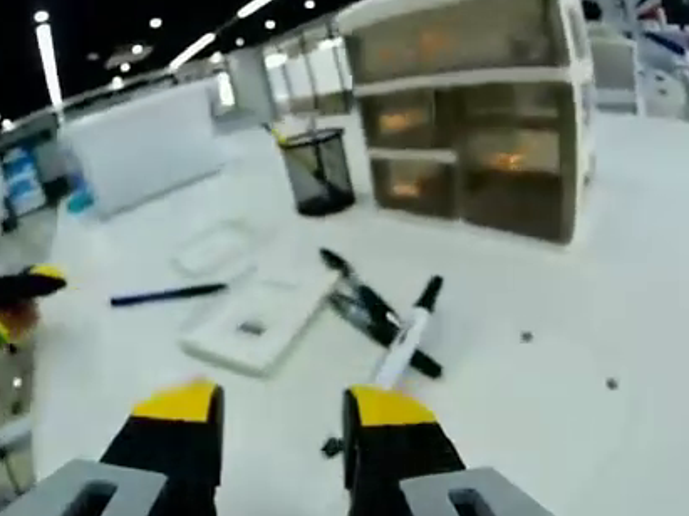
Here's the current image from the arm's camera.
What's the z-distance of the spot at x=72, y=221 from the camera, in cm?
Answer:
76.7 cm.
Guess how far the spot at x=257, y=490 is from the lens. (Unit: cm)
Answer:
14.2 cm.
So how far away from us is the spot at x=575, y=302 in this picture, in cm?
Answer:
20.9 cm.
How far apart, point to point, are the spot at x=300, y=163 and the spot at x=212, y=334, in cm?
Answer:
24.7 cm.
